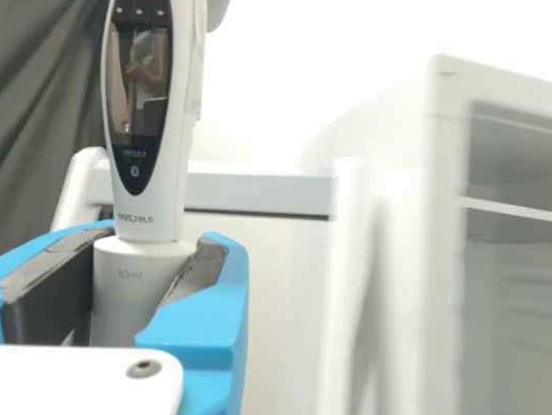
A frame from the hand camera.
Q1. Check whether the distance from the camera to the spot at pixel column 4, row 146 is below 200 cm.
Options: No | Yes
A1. Yes

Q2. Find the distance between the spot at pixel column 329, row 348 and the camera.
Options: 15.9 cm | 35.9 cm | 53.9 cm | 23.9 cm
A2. 35.9 cm

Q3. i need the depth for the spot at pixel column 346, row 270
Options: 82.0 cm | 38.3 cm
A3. 38.3 cm

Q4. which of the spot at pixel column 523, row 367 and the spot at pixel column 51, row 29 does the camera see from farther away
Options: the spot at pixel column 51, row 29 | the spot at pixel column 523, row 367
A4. the spot at pixel column 51, row 29

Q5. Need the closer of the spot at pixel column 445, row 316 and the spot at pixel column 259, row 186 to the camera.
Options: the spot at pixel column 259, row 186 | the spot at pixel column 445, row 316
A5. the spot at pixel column 445, row 316

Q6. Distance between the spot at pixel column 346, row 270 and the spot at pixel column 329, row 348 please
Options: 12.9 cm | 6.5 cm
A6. 6.5 cm

